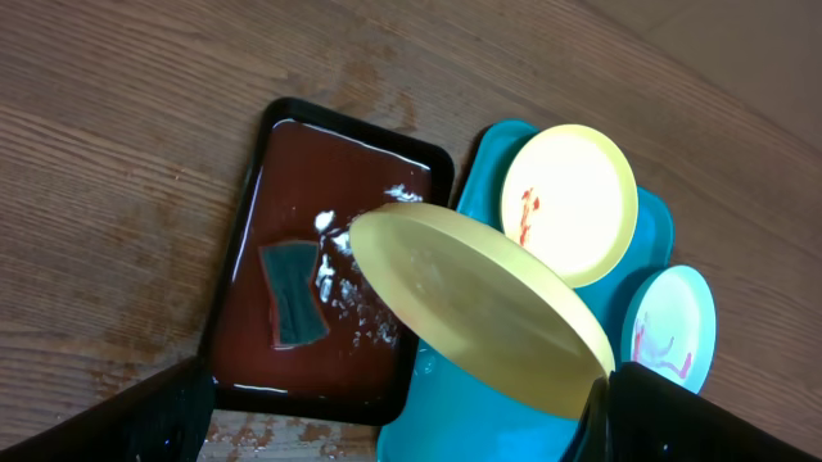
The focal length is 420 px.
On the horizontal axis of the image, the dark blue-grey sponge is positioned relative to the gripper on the left.
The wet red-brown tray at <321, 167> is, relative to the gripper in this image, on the left.
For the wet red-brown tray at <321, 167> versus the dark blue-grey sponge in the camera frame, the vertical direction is up.
